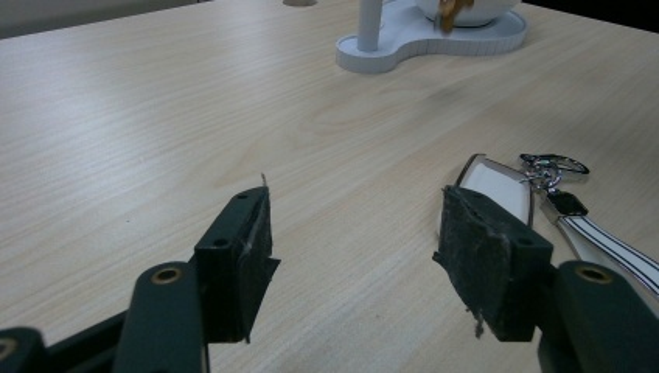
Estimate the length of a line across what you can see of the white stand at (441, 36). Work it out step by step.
Real span ≈ 18.6 cm
Edges: (347, 36), (524, 36)
Span in the image = 524 - 347 = 177 px
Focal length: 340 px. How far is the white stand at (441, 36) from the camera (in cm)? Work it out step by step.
Depth = focal length · real span / span in the image = 340 · 18.6 / 177 = 35.7 cm
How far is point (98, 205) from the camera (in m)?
0.178
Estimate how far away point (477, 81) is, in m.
0.297
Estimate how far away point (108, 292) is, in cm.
14.1
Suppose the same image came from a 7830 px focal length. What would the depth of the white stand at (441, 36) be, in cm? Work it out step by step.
Depth = focal length · real span / span in the image = 7830 · 18.6 / 177 = 822.8 cm
